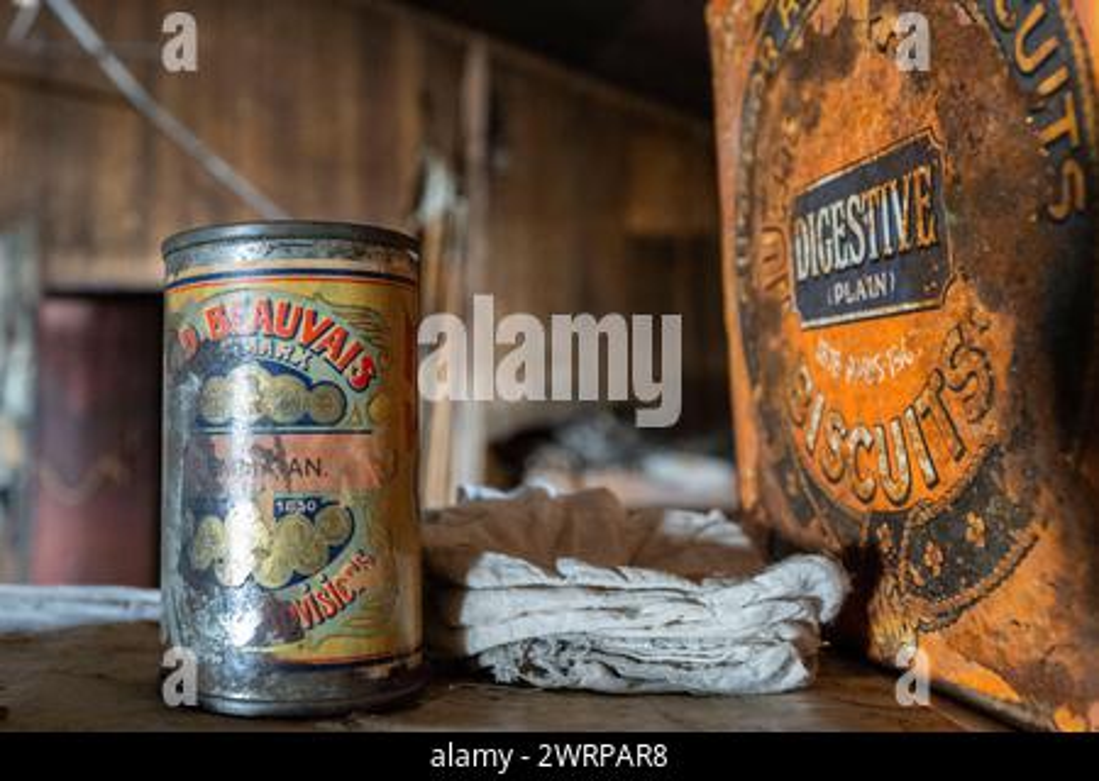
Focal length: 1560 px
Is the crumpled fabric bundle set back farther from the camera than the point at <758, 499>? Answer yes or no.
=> no
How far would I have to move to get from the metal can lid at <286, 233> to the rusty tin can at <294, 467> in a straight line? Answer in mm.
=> 60
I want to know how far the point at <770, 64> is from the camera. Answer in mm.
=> 498
